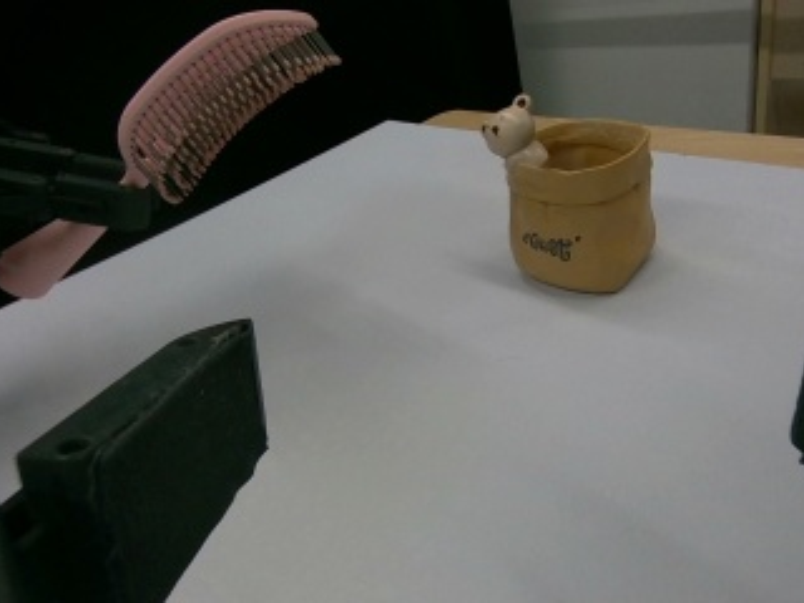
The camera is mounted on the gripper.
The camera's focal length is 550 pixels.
Operator: Is a small rightward camera yaw a good way to centre the hairbrush?
Robot: no
Operator: Would the hairbrush sit on the left once the photo is rotated through 180 degrees?
Robot: no
